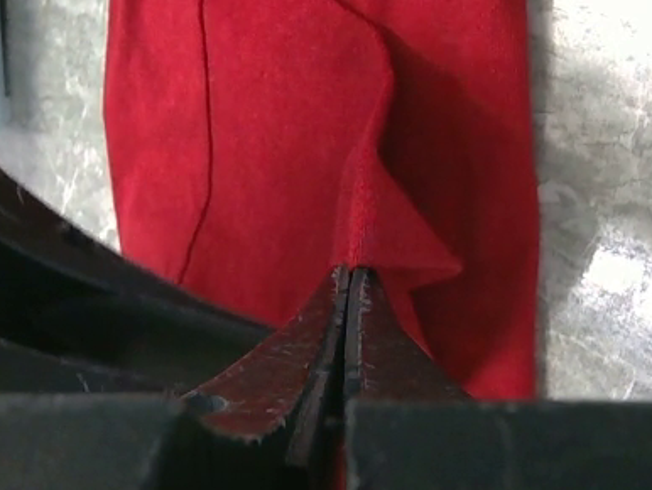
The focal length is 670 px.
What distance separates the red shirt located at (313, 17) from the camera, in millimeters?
The distance between the lens and the red shirt located at (313, 17) is 214 millimeters.
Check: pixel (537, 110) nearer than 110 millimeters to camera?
no
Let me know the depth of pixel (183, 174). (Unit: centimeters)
The distance from the camera to pixel (183, 174) is 30.2 centimeters.
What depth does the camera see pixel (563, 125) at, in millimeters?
In camera coordinates, pixel (563, 125) has a depth of 166 millimeters.
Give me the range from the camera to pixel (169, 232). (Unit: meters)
The range from the camera to pixel (169, 232) is 0.312 meters.
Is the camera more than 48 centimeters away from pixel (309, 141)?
no
